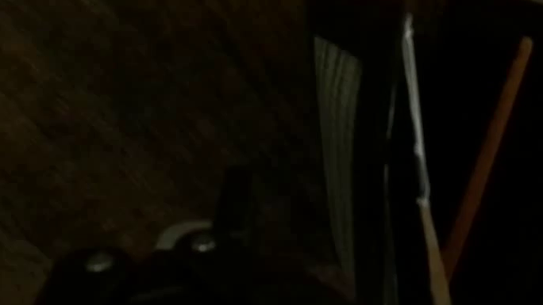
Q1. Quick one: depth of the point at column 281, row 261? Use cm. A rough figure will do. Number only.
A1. 24

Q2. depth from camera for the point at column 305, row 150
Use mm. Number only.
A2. 226

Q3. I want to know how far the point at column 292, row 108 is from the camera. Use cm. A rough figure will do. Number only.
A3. 22

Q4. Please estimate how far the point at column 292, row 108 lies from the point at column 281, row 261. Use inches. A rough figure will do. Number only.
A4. 3

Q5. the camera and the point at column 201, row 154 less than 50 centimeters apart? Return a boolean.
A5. true

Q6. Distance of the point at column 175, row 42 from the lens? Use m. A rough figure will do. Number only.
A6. 0.21

